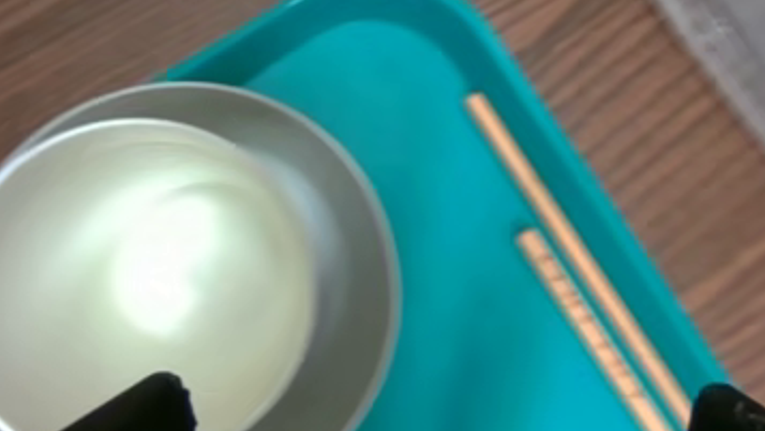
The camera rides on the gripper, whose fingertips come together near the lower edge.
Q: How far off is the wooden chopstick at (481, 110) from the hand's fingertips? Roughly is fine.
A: ~166 mm
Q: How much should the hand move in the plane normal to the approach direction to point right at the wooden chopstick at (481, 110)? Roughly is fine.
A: right 14 mm and down 21 mm
